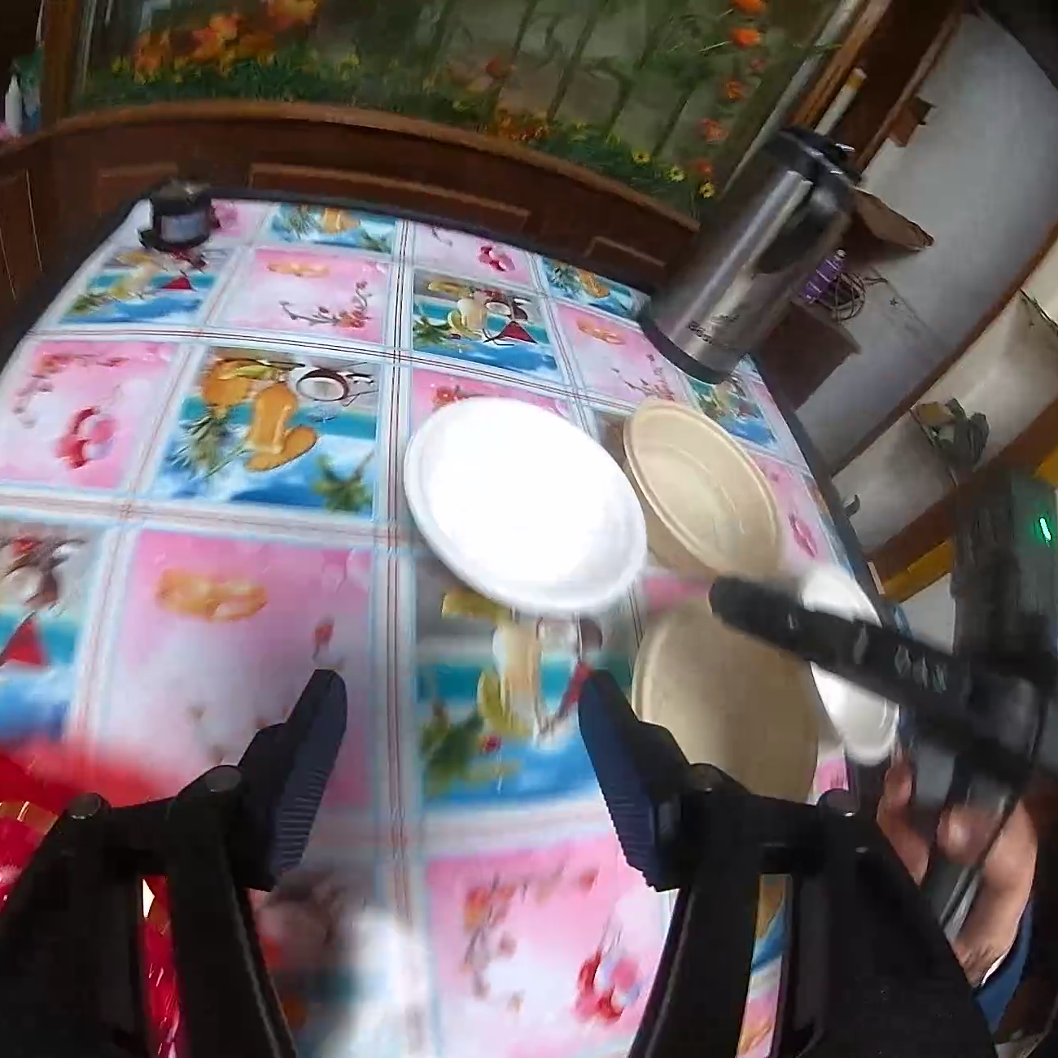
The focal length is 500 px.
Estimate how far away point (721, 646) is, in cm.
25.4
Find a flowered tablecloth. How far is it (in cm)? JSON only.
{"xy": [254, 587], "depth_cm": 22.6}
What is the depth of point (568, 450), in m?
0.282
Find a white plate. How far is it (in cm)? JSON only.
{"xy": [522, 505], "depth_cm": 28.5}
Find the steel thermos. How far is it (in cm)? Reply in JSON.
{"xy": [750, 261], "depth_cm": 36.2}
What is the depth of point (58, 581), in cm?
18.9
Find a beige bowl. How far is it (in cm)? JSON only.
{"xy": [701, 481], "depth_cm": 36.9}
